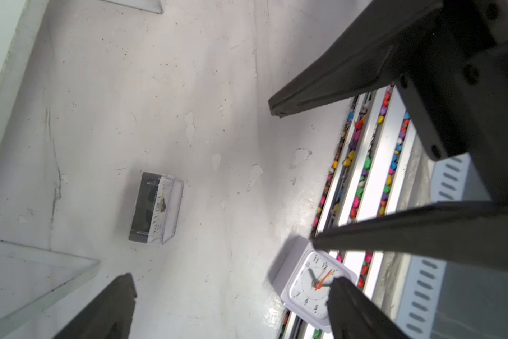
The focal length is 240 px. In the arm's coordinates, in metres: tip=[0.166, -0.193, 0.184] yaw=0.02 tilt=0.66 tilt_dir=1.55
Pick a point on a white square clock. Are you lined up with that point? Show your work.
White square clock: at (309, 270)
Spot straight below the gripper: (230, 235)
Error right in the image ≈ 0.080 m
Error up in the image ≈ -0.032 m
Image right, in the arm's axes = (cos(yaw), sin(yaw)) = (cos(0.02), sin(0.02)) = (1.000, 0.020)
Image up, in the arm's axes = (-sin(yaw), cos(yaw)) = (-0.020, 1.000)
Move = error right × image right + error up × image up = 0.080 × (1.000, 0.020) + (-0.032) × (-0.020, 1.000) = (0.081, -0.030) m
Target = tip + move = (0.166, -0.193) + (0.081, -0.030) = (0.247, -0.223) m
Length of the move = √(0.081² + (-0.030)²) = 0.086 m
Lined up (within 0.02 m)? 0.086 ≥ 0.02, so no
